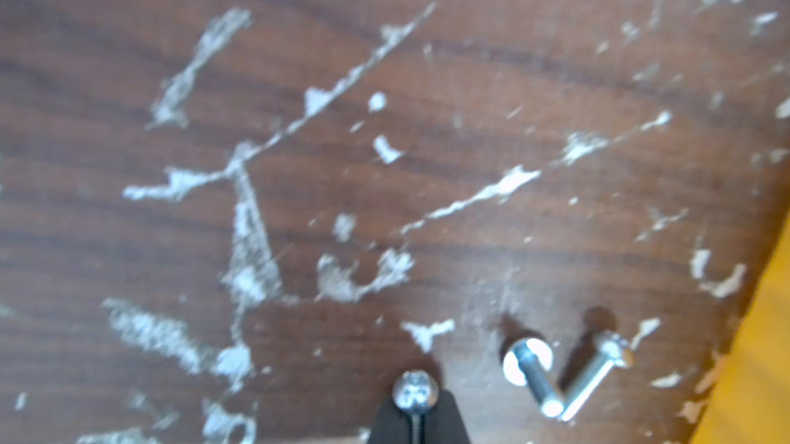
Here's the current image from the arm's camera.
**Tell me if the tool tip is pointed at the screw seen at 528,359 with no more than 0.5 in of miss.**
No

